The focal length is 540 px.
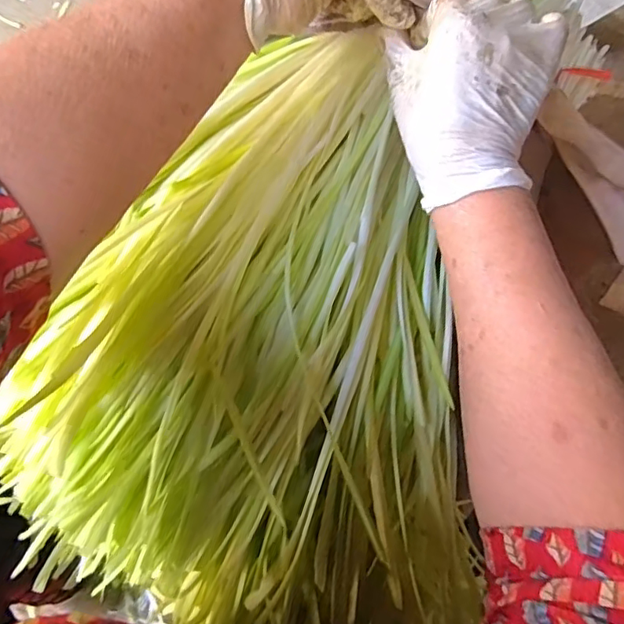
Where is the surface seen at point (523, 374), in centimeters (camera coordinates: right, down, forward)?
(10.0, 2.8, 25.8)

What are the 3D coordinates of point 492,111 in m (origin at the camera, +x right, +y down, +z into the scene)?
(0.095, -0.106, 0.275)

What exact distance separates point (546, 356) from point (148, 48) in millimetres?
228

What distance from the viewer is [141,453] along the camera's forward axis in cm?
29.5

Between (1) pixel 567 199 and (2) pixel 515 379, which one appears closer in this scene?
(2) pixel 515 379

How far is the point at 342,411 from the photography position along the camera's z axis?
12.47 inches

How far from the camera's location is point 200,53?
9.72 inches

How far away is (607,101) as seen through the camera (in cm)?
87.9

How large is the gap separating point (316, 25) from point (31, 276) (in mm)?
249

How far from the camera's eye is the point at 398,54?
306 millimetres

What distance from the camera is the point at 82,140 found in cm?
20.9

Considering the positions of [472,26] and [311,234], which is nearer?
[472,26]

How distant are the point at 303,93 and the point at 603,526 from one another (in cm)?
27.8

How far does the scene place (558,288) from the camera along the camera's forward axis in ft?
0.877

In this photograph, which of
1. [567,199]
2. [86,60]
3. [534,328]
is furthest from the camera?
[567,199]

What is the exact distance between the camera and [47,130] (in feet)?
0.662

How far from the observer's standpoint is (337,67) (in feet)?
1.100

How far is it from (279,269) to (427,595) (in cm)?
20.7

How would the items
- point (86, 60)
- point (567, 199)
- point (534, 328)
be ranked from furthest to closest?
1. point (567, 199)
2. point (534, 328)
3. point (86, 60)

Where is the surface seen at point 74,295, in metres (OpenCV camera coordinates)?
(-0.136, -0.011, 0.317)

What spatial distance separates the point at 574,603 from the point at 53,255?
9.81 inches

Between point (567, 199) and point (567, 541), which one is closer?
point (567, 541)
